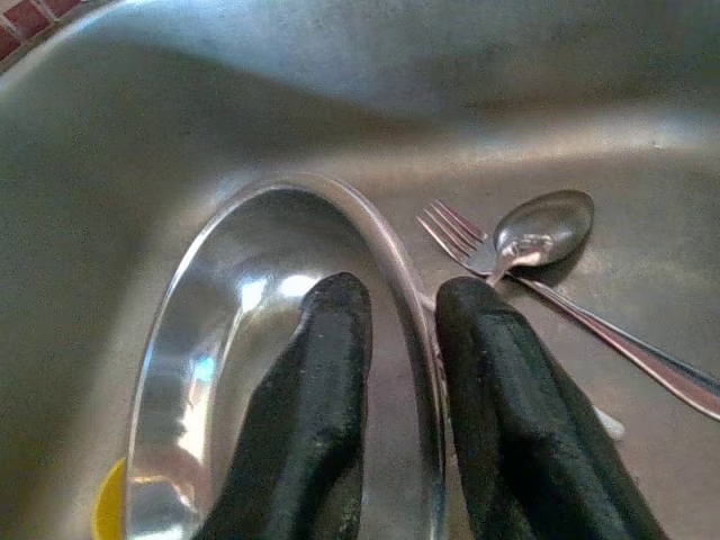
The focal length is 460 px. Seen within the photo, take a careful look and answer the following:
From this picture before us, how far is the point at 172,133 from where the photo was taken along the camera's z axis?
285mm

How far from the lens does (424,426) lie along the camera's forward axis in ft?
0.278

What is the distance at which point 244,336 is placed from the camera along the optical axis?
18.6 centimetres

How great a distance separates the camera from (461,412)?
74 mm

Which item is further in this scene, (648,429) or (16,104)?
(16,104)

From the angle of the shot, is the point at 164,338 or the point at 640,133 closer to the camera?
the point at 164,338

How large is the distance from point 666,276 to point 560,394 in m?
0.193

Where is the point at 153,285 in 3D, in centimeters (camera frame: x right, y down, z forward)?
(-14.0, 1.6, 30.4)

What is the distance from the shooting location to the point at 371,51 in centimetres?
23.7

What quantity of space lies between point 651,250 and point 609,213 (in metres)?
0.029

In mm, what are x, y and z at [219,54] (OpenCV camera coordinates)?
(-79, -118, 252)

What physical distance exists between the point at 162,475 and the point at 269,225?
0.370 feet

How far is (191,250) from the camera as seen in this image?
18.7cm

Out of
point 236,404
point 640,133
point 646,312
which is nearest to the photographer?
point 236,404

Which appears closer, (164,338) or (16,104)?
(164,338)

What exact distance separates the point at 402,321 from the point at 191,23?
0.732 feet

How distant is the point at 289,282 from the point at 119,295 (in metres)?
0.177

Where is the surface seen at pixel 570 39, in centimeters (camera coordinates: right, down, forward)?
(10.1, -10.6, 21.1)

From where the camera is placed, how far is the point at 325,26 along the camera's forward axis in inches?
9.12

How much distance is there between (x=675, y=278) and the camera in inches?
8.33

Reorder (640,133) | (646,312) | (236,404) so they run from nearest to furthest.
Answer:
(236,404), (646,312), (640,133)

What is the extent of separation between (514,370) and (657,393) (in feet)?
0.561

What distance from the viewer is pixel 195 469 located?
185 millimetres
